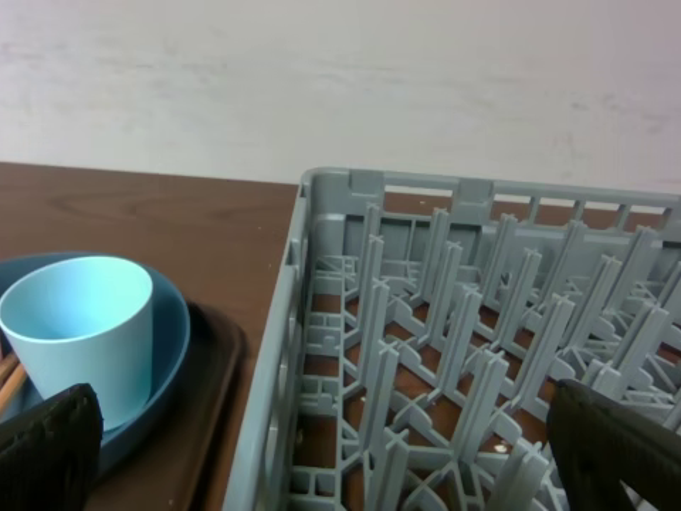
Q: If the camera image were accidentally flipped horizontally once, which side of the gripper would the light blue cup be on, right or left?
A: right
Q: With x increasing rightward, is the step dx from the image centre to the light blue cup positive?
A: no
